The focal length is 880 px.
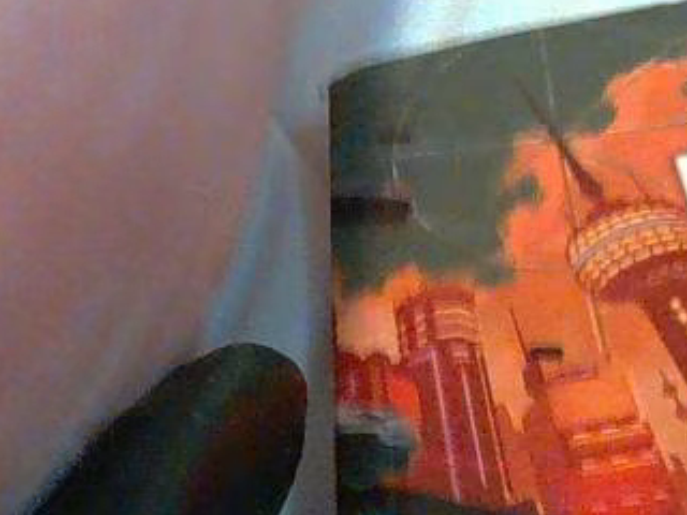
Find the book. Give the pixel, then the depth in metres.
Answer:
(677, 335), 0.105 metres

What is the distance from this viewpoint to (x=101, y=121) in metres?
0.084

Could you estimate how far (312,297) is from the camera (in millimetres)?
128

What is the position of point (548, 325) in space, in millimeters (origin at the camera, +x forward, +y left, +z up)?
(111, -27, -9)

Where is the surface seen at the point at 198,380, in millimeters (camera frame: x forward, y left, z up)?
(87, 14, -12)

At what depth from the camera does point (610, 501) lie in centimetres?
9.5

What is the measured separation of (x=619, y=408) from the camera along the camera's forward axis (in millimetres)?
102

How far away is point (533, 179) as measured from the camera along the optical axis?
124 millimetres

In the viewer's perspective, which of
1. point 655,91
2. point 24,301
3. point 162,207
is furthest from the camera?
point 655,91

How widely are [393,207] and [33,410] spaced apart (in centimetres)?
6.6

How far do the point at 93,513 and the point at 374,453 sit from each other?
0.147 ft

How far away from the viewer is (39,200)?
7.6 centimetres

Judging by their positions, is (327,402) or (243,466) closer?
(243,466)

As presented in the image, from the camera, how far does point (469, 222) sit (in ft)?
0.402

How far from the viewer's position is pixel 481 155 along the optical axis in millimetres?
129

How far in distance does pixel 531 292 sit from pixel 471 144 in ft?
0.091

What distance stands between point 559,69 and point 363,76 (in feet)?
0.106

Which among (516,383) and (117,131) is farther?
(516,383)
